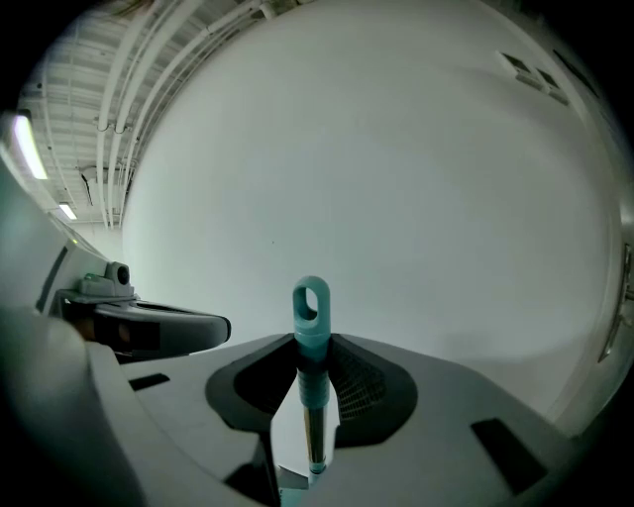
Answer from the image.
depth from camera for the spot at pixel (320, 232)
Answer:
19.2 cm
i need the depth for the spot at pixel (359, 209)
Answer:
17.1 cm
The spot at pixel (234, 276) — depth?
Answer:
25.8 cm
